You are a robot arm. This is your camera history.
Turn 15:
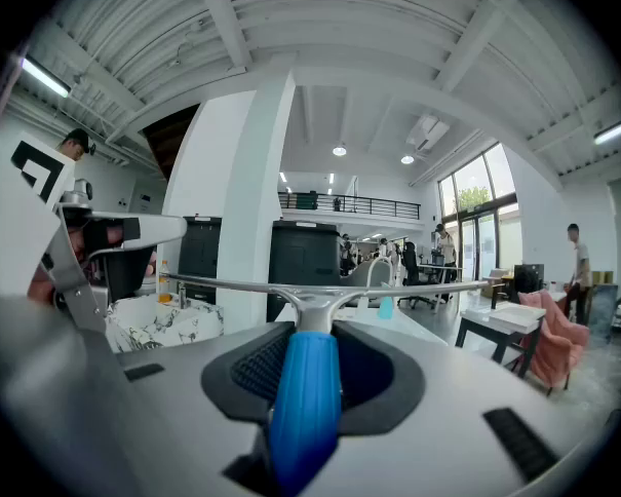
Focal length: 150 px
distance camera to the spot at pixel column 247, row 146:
74.7 cm
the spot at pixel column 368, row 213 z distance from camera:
584.5 cm
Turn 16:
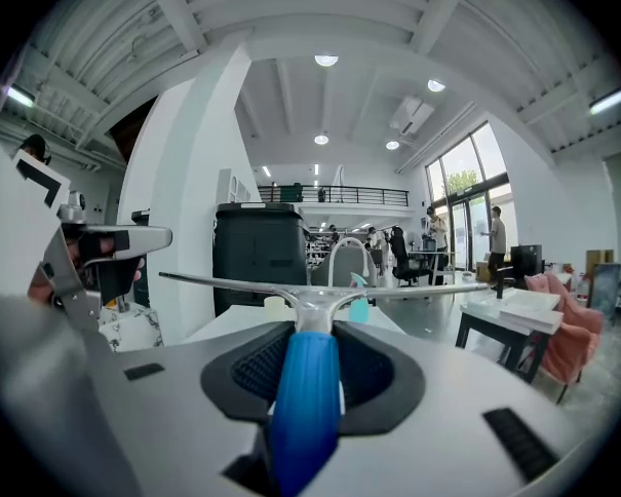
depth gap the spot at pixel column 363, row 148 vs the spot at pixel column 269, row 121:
70.8 cm
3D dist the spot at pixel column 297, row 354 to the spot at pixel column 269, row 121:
656.1 cm
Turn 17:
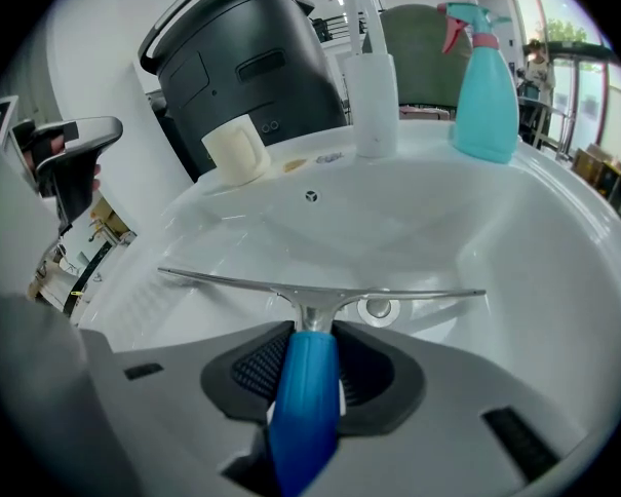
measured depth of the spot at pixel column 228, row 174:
21.0 cm
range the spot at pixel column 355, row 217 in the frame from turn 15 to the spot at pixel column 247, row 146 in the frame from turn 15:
556.0 cm
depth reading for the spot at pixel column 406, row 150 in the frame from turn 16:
475.8 cm
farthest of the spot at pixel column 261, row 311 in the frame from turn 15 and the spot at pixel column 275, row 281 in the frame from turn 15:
The spot at pixel column 275, row 281 in the frame from turn 15
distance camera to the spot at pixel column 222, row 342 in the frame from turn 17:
6.6 cm
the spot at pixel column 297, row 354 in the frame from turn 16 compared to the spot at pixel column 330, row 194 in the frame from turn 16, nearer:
The spot at pixel column 297, row 354 in the frame from turn 16
